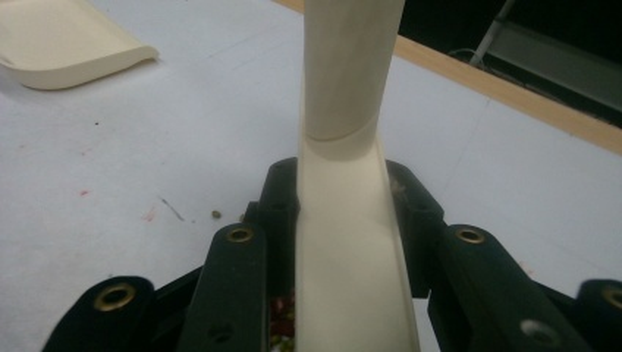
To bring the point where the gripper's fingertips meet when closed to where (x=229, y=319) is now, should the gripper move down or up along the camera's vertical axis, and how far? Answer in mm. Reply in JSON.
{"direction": "down", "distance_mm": 16}

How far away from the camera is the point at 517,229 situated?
0.716 ft

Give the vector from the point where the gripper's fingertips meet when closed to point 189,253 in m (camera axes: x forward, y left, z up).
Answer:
(0.062, 0.075, -0.036)

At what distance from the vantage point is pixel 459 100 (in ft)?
1.034

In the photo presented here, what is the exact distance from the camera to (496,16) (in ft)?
4.389

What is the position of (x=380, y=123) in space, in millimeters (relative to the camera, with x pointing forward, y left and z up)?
(273, -60, 44)

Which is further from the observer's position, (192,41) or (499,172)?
(192,41)

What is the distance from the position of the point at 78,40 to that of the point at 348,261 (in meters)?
0.335

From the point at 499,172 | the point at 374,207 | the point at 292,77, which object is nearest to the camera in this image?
the point at 374,207

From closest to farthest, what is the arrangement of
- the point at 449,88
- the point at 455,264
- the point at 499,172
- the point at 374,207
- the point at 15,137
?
the point at 455,264
the point at 374,207
the point at 15,137
the point at 499,172
the point at 449,88

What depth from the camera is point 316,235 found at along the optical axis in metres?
0.083

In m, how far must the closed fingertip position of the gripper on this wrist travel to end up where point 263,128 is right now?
0.150

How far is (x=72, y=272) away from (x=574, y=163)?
37.3 centimetres

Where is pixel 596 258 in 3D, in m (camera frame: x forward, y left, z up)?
(0.211, -0.190, -0.055)

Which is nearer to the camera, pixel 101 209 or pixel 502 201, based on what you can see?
pixel 101 209

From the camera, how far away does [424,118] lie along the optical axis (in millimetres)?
287

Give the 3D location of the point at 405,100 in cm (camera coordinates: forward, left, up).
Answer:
(30.2, -9.0, 7.1)

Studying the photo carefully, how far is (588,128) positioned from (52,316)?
1.567 feet

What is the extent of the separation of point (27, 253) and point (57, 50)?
198mm

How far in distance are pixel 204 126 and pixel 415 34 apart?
165.3 centimetres

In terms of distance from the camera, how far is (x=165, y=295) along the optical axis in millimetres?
64

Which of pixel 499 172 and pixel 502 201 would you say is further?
pixel 499 172

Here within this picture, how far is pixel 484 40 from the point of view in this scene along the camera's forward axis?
1.401 meters

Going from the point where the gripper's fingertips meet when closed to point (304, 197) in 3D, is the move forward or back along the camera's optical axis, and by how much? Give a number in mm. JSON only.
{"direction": "back", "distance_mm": 22}

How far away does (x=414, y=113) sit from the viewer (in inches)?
11.40

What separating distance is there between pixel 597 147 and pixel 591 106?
4.616ft

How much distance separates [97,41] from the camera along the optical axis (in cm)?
28.9
